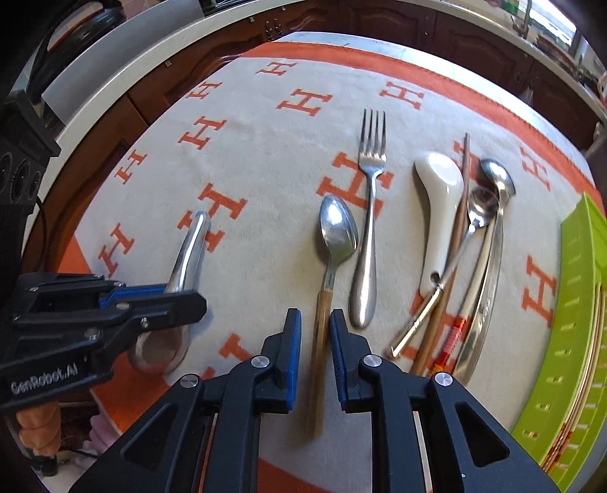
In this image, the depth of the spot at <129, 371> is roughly 124 millimetres.
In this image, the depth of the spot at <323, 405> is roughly 113 millimetres.
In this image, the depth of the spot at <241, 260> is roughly 145 millimetres.
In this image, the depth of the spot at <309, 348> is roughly 125 millimetres.
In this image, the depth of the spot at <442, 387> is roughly 62 millimetres.
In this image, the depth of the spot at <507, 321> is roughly 115 millimetres.
